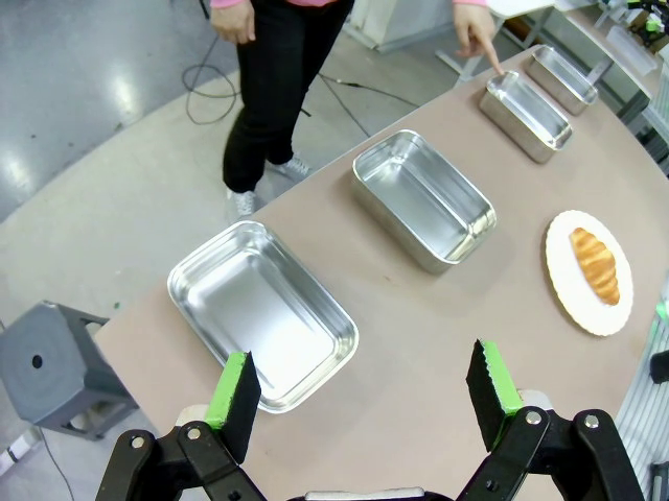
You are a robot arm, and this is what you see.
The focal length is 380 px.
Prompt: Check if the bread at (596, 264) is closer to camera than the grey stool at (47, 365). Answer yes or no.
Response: Yes

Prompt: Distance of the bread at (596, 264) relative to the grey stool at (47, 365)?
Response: 117.3 cm

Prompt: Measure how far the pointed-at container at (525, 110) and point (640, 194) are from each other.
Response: 36.3 cm

